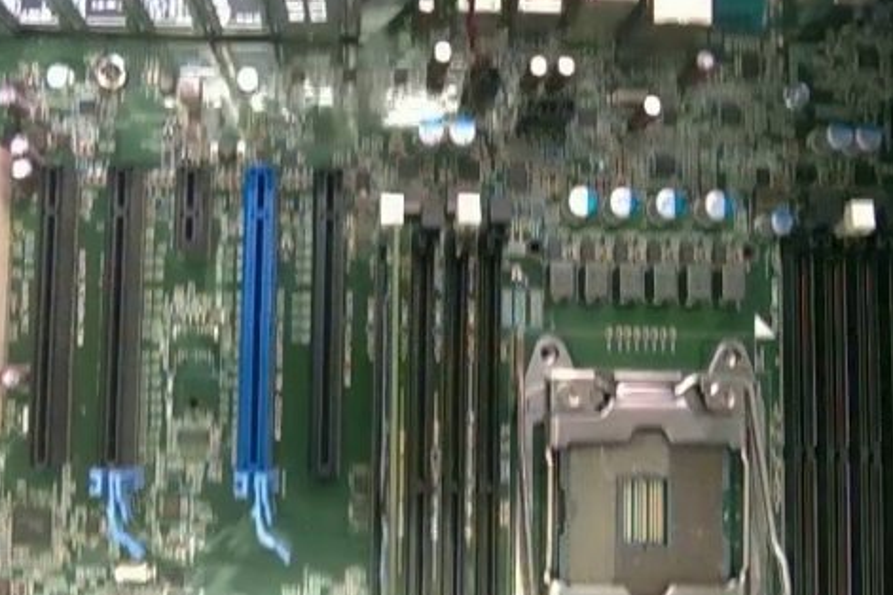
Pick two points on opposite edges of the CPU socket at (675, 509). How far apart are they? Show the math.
Actual size ≈ 7.6 cm
Opposite edges: (516, 511), (773, 509)
Apparent size = sqrt((773 - 516)^2 + (511 - 509)^2) = 257 px
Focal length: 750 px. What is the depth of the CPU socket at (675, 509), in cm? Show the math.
Distance from the camera = focal length * actual size / apparent size = 750 * 7.6 / 257 = 22.2 cm
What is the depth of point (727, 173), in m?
0.230
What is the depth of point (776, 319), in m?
0.228
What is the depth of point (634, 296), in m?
0.222
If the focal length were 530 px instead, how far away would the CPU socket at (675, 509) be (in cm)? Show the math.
Distance from the camera = focal length * actual size / apparent size = 530 * 7.6 / 257 = 15.7 cm
